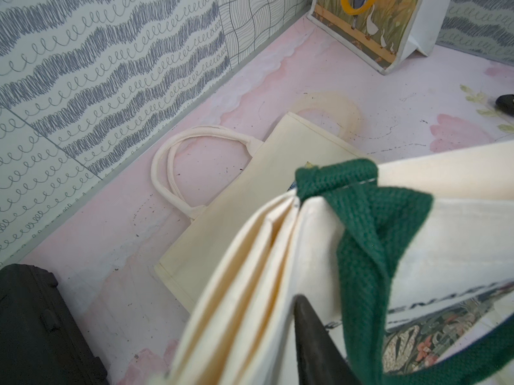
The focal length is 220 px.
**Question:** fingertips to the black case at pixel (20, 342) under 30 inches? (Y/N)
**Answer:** Y

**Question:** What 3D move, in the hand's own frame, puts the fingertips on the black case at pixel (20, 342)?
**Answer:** left by 11.3 inches, then down by 7.4 inches, then forward by 3.6 inches

